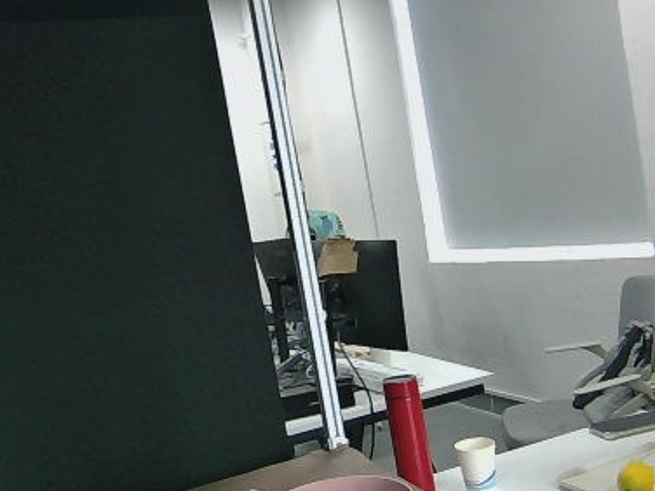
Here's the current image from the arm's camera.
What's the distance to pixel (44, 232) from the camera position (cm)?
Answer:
137 centimeters
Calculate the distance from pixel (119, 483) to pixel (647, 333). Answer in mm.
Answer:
1881 millimeters
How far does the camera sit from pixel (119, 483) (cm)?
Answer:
139 centimeters
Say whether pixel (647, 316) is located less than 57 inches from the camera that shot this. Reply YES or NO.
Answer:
NO
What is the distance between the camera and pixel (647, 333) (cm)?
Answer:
263 centimeters
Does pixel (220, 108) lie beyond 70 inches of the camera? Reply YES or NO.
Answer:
NO
